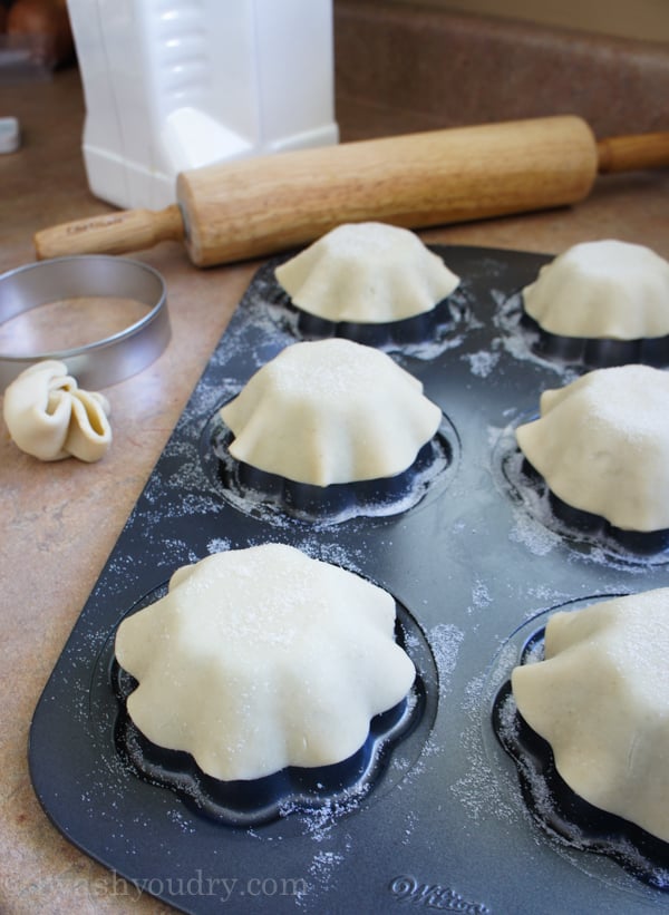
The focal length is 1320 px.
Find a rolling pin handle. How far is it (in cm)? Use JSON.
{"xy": [112, 233], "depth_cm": 70.0}
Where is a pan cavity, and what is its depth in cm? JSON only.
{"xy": [285, 785], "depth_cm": 47.5}
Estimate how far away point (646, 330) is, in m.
0.636
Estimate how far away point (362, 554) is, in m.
0.551
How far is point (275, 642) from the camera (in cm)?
47.5
